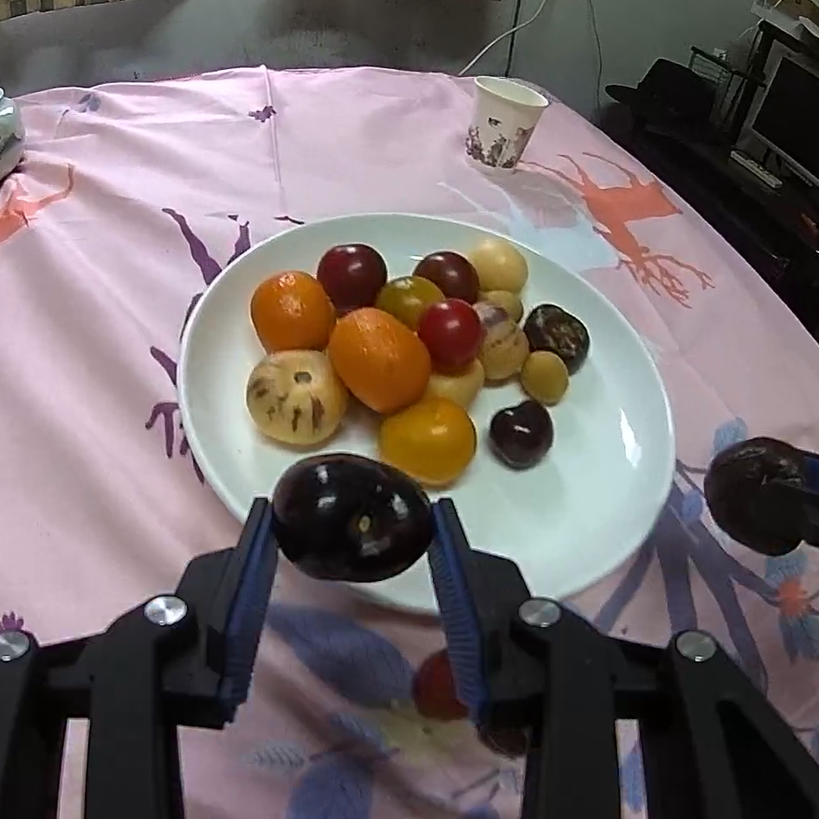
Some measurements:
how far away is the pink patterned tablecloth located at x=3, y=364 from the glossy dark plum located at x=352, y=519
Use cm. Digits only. 25.9
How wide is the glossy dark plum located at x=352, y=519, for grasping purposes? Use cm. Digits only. 3.4
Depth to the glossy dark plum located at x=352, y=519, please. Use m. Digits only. 0.105
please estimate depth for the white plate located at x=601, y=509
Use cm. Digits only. 23.3
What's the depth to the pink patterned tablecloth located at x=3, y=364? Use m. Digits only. 0.263
